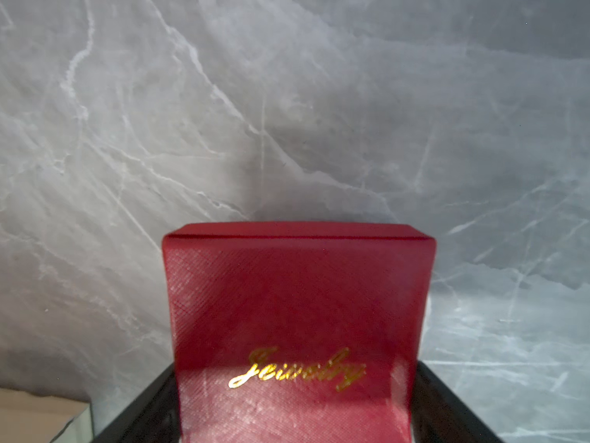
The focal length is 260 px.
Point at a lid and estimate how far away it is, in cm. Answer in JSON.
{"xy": [295, 313], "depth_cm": 7.9}
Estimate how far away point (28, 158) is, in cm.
12.8
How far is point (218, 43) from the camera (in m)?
0.108
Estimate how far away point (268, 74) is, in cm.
10.8
